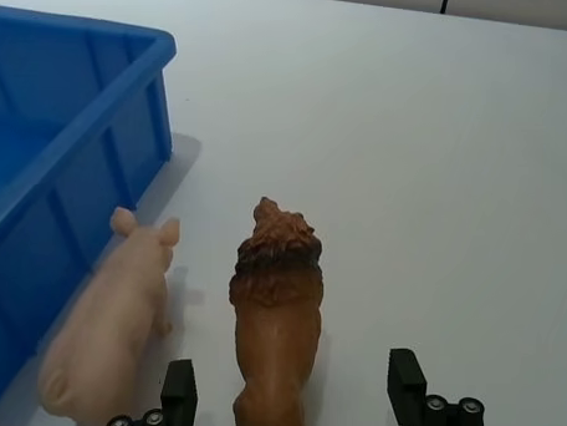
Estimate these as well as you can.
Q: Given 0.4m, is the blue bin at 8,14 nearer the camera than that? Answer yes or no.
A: Yes.
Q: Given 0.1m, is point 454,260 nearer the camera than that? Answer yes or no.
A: No.
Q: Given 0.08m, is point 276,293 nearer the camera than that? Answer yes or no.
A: No.
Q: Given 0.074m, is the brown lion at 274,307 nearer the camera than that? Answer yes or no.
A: No.
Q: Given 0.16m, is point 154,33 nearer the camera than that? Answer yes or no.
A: No.
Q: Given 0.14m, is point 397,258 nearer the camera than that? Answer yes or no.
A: No.
